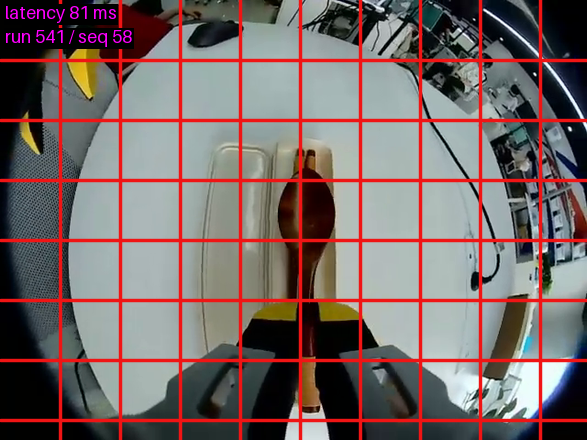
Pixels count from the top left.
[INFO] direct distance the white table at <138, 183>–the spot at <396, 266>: 0.279 m
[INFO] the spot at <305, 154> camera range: 0.172 m
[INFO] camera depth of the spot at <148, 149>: 0.140 m
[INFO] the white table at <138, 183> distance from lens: 0.131 m
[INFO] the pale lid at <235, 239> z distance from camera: 0.149 m
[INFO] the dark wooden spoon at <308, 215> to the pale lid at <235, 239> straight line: 0.063 m
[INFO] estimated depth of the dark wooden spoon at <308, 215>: 0.130 m
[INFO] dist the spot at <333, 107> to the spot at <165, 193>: 0.216 m
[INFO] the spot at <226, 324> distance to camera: 0.130 m
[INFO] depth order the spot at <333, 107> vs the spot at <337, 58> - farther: the spot at <337, 58>
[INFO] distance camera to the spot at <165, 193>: 0.139 m
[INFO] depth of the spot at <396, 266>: 0.192 m
